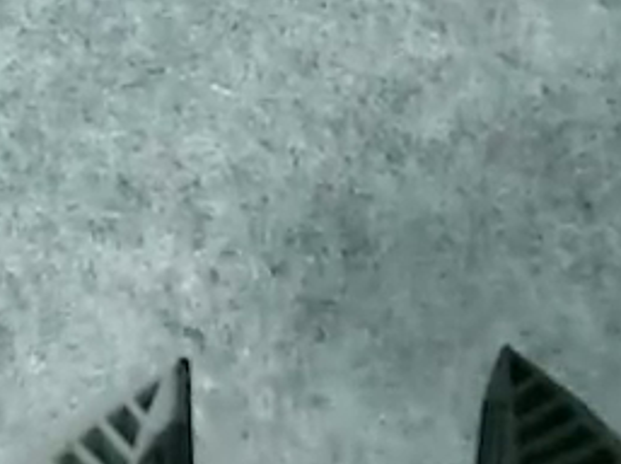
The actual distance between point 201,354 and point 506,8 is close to 66 millimeters.
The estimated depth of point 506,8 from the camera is 158 millimeters.
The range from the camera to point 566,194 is 157 millimeters.
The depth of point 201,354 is 157 millimeters.
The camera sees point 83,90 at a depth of 158 millimeters.
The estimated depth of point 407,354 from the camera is 156 millimeters.
